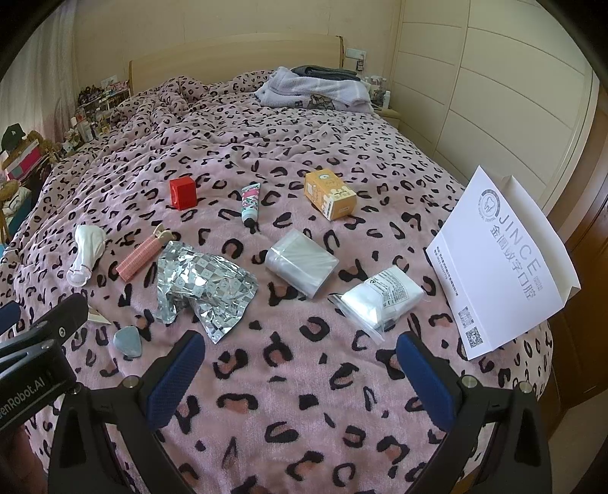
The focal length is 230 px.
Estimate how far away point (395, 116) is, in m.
1.392
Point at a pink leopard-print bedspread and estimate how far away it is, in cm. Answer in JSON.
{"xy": [294, 404], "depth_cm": 21.6}
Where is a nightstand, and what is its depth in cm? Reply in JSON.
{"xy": [393, 117], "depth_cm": 139.7}
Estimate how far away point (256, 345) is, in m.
0.255
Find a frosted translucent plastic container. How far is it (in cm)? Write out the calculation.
Location: (304, 265)
Opposite edges: (275, 243), (325, 280)
Size in the image = √((325 - 275)² + (280 - 243)²) = 62 px
Physical size ≈ 7.8 cm
Depth = focal length · physical size / size in the image = 230 · 7.8 / 62 = 28.9 cm
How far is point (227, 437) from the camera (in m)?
0.185
